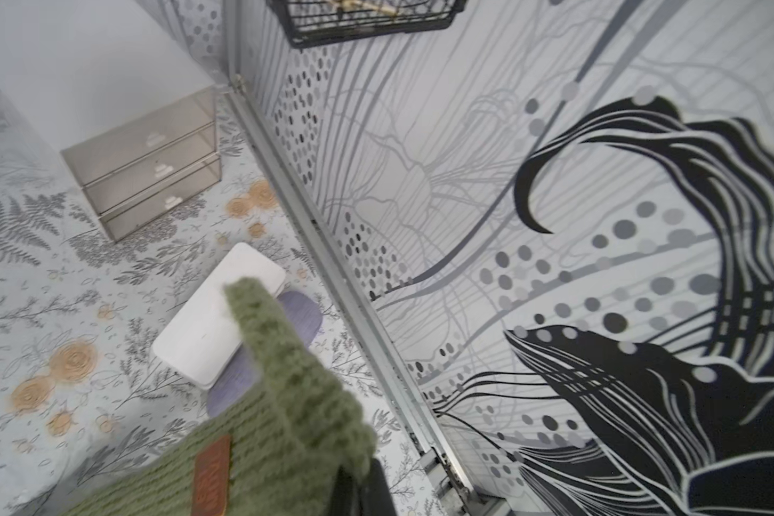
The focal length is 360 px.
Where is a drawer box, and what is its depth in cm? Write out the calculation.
Position in the image: (134, 216)
Opposite edges: (106, 229), (219, 163)
Size in the image = sqrt((219 - 106)^2 + (229 - 163)^2) = 131 px
Actual size: about 14.7 cm
Distance = focal length * actual size / size in the image = 360 * 14.7 / 131 = 40.4 cm
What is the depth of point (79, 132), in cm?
30.2
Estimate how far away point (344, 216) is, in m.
0.525
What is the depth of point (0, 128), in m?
0.427
